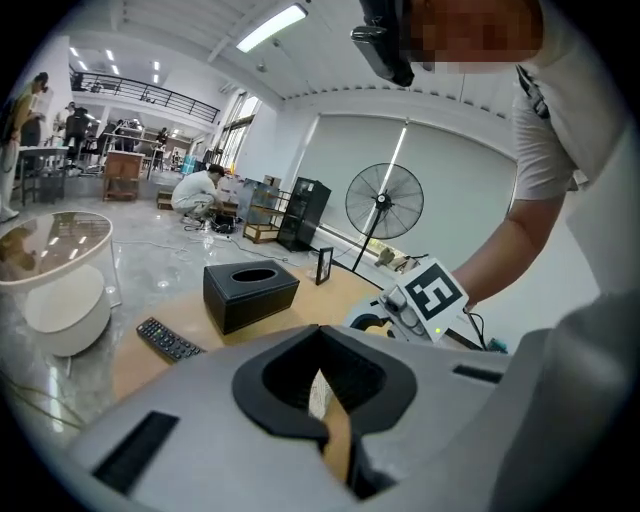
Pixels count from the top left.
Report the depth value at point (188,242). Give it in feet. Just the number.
4.2
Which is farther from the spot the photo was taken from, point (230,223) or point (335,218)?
point (335,218)
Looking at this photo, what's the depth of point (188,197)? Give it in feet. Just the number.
4.9
